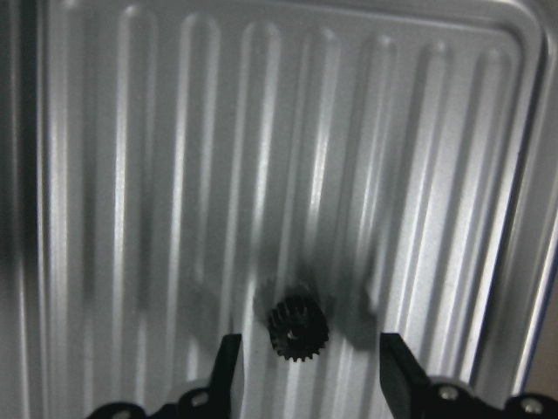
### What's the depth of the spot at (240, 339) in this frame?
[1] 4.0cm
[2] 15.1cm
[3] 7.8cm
2

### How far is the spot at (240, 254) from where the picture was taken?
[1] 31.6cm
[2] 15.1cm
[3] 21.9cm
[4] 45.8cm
2

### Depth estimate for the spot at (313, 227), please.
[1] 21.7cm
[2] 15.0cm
2

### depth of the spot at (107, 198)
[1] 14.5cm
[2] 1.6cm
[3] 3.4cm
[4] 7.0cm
1

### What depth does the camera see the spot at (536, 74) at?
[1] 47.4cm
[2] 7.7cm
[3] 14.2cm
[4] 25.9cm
3

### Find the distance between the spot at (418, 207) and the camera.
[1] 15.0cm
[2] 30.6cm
1

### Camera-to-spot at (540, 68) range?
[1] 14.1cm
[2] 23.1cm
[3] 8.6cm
1

